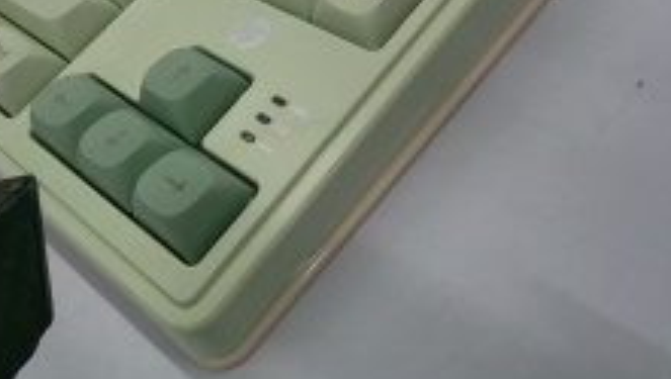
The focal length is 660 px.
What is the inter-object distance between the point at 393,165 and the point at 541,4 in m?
0.061

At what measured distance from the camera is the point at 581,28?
0.160m

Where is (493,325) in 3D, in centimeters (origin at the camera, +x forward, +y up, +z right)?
(12.8, -2.6, 3.0)

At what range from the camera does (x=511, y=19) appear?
157mm

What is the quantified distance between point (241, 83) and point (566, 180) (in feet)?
0.234

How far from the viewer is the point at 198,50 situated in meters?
0.147

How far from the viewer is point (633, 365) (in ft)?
0.394

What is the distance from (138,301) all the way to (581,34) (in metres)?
0.118

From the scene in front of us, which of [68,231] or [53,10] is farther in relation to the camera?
[53,10]

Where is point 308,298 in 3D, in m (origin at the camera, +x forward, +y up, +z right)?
(0.138, -0.022, -0.006)

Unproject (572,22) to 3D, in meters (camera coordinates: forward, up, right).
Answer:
(0.162, 0.041, 0.058)

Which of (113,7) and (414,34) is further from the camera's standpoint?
(113,7)

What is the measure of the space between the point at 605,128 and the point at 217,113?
84 mm

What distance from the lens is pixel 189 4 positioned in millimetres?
153

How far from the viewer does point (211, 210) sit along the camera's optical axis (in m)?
0.122

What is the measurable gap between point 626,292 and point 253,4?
9.8 cm

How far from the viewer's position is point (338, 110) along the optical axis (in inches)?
5.14

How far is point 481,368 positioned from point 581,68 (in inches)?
2.93

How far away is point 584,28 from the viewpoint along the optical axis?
16.0cm

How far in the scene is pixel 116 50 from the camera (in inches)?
5.94
